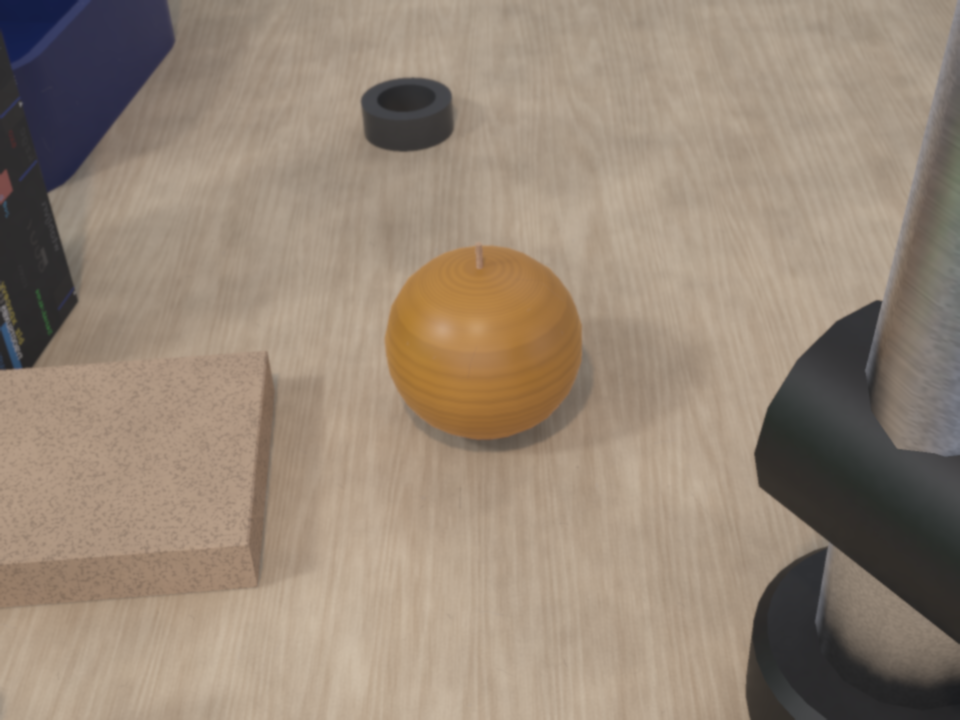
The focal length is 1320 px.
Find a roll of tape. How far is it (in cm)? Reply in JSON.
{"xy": [407, 125], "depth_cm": 69.6}
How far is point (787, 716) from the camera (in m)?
0.380
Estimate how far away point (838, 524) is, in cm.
34.3
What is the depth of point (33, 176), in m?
0.560
